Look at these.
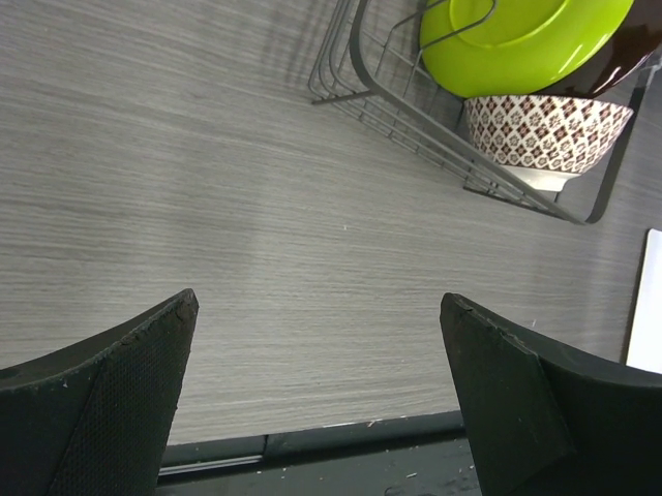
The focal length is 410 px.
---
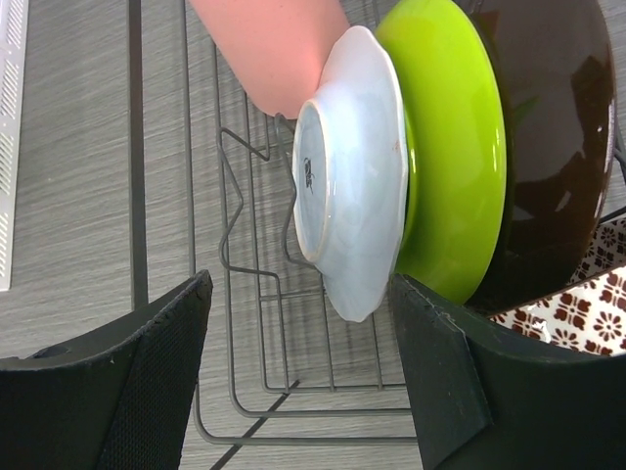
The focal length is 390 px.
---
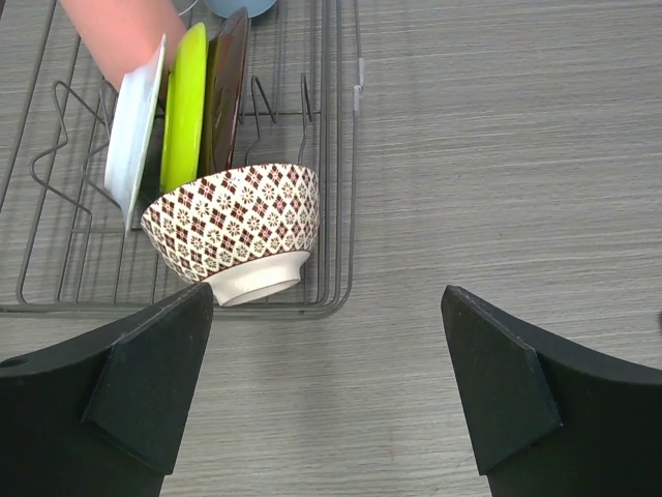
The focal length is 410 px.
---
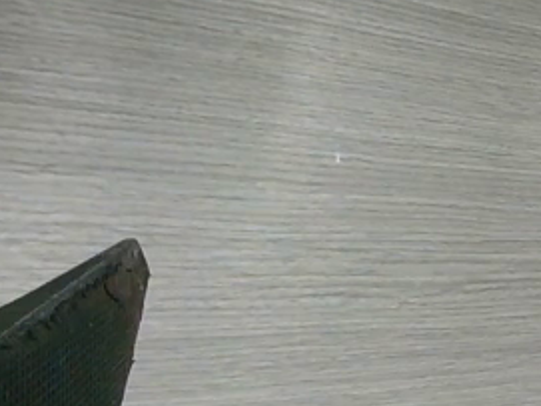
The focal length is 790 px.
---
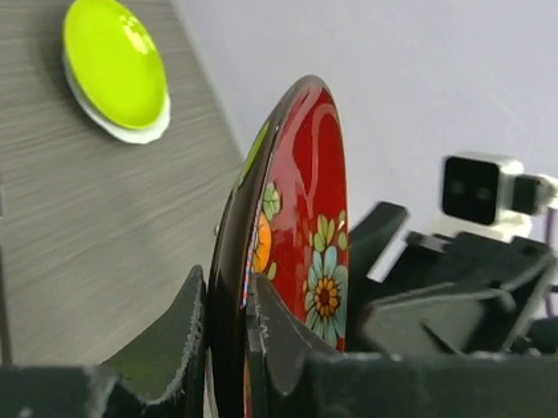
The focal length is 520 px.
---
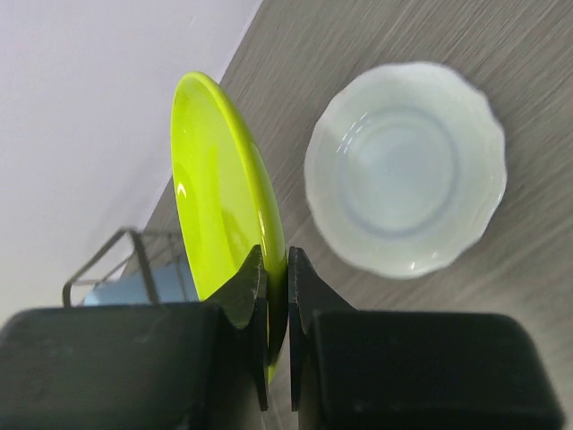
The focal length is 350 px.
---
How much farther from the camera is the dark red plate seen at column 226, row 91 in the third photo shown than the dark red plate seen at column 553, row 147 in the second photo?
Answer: 11.6 cm
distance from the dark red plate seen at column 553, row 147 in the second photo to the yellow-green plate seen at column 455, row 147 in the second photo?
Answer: ~2.9 cm
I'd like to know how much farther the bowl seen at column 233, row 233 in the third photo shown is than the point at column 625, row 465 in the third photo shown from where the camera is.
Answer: ~15.9 cm
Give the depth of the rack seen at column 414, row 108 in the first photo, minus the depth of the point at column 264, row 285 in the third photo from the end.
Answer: -7.9 cm
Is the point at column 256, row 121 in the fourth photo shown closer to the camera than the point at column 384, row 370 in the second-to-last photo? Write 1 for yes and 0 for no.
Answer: 0
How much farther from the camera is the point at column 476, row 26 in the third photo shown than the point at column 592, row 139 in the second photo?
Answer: 30.1 cm
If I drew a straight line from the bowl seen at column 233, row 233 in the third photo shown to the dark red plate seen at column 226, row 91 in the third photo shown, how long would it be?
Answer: ~8.2 cm
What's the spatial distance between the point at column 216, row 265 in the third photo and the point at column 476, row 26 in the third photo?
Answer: ~36.5 cm
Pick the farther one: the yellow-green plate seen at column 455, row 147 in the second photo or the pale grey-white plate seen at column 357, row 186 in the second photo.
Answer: the pale grey-white plate
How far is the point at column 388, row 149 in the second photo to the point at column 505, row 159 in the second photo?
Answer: ~3.9 cm
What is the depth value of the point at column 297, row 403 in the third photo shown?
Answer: ~30.8 cm
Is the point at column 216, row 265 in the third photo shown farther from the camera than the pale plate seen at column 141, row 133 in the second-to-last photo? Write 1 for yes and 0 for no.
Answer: 0
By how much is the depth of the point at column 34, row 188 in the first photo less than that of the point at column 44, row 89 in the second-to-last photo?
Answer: 27.2 cm
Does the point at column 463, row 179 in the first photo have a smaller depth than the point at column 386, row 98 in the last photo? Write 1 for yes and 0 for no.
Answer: 0
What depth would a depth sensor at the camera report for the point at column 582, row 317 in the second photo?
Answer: ~10.6 cm
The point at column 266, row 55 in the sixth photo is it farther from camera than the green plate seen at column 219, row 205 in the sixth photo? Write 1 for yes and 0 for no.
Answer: 1
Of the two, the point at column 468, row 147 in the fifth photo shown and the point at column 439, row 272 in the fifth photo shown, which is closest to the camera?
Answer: the point at column 439, row 272 in the fifth photo shown
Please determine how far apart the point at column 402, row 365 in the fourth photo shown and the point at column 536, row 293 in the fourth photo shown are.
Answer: ~7.3 cm
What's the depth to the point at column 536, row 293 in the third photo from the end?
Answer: ~34.7 cm
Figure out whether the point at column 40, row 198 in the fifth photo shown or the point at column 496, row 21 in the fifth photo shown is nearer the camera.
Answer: the point at column 40, row 198 in the fifth photo shown
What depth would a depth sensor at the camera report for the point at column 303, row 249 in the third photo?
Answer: ~24.8 cm
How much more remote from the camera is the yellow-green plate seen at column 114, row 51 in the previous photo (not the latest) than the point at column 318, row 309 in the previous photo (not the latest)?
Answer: ~34.0 cm
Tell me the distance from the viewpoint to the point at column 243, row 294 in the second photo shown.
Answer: ~28.8 cm
